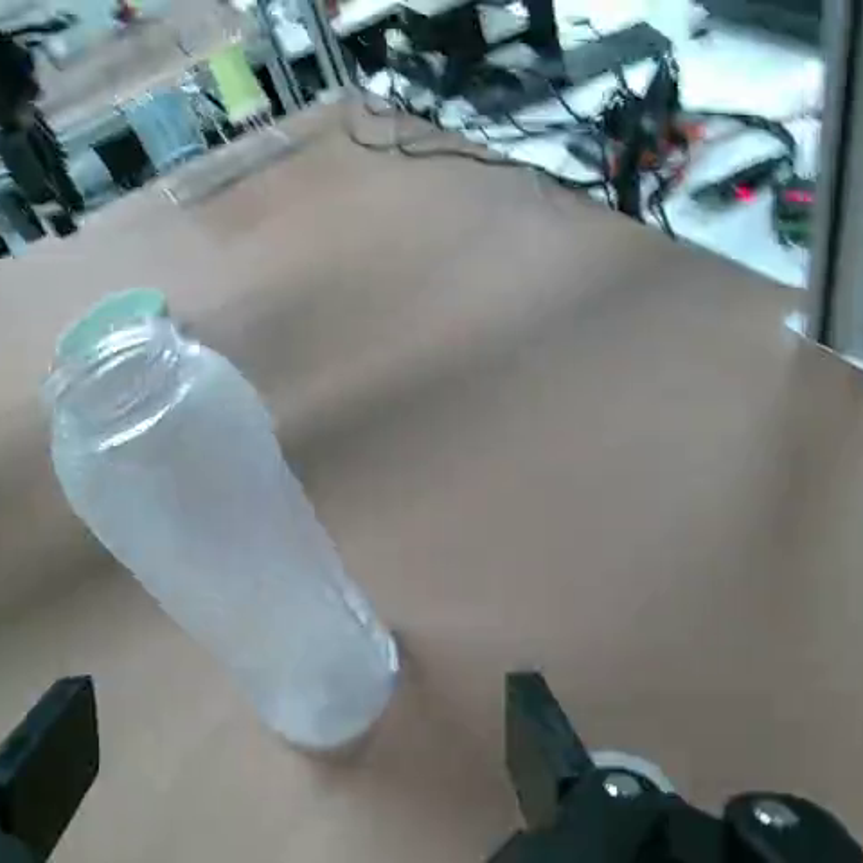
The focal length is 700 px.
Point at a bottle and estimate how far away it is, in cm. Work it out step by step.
Position in the image: (218, 522)
Edges: (149, 592), (289, 468)
Size in pixels = sqrt((289 - 149)^2 + (592 - 468)^2) = 187 px
True size ≈ 7.9 cm
Depth = focal length * true size / size in pixels = 700 * 7.9 / 187 = 29.6 cm
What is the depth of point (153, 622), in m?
0.493
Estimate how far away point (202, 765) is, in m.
0.395
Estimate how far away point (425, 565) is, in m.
0.445
